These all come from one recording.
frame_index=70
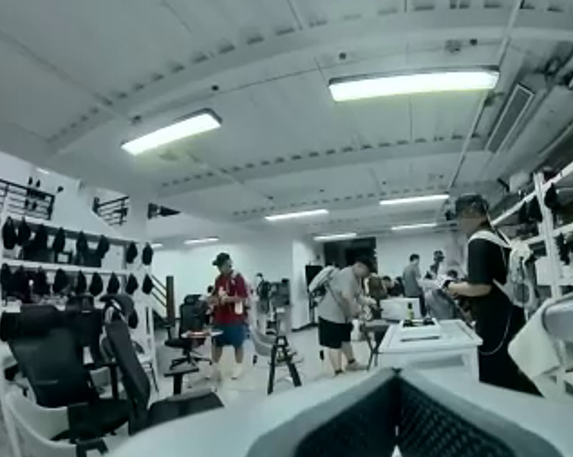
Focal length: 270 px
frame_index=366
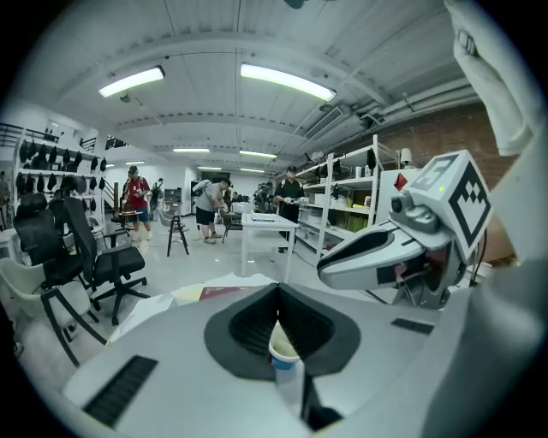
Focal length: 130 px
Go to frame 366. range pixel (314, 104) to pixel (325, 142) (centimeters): 106
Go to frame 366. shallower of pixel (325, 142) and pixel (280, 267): pixel (280, 267)
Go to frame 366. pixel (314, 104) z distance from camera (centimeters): 184
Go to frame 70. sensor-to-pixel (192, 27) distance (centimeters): 176
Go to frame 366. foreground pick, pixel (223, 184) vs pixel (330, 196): pixel (330, 196)
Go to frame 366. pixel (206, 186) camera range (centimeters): 251
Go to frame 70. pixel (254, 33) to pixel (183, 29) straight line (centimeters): 50
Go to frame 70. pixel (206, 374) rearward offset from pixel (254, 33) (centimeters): 194
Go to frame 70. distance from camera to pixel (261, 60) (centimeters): 182
